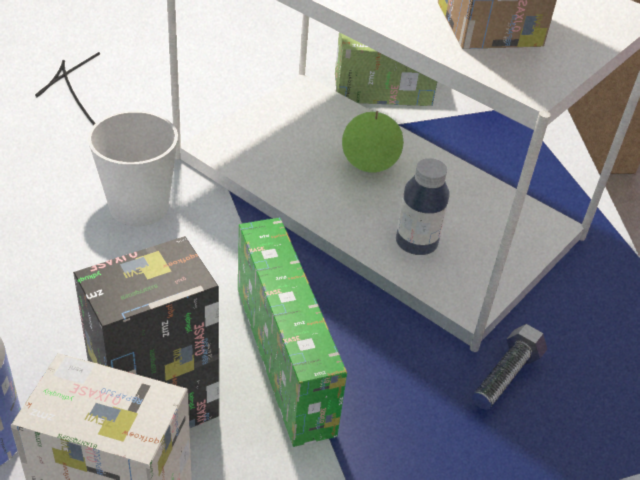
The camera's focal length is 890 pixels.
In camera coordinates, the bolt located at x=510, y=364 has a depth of 81.7 cm.
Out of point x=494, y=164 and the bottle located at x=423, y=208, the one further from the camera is point x=494, y=164.
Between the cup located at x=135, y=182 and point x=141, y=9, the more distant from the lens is point x=141, y=9.
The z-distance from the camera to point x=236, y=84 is 115.4 cm.
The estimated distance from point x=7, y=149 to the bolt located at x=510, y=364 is 61.2 cm.
